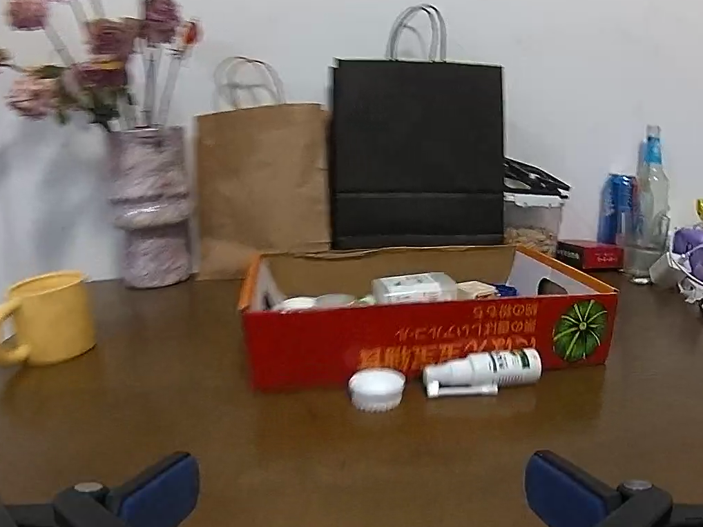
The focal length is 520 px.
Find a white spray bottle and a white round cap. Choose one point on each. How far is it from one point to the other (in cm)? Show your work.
White spray bottle: pixel (483, 372), depth ≈ 39.9 cm
White round cap: pixel (378, 390), depth ≈ 38.3 cm
Gap across the image ≈ 8.4 cm
Depth gap = 39.9 - 38.3 = 1.6 cm
Total distance = √(gap across the image² + depth gap²) = √(8.4² + 1.6²) = 8.6 cm
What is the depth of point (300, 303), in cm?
57.9
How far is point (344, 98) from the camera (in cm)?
68.5
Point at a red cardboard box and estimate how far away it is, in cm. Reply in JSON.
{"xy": [429, 338], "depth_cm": 41.3}
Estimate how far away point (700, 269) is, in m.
0.660
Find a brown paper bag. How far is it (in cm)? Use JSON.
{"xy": [264, 186], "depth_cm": 75.0}
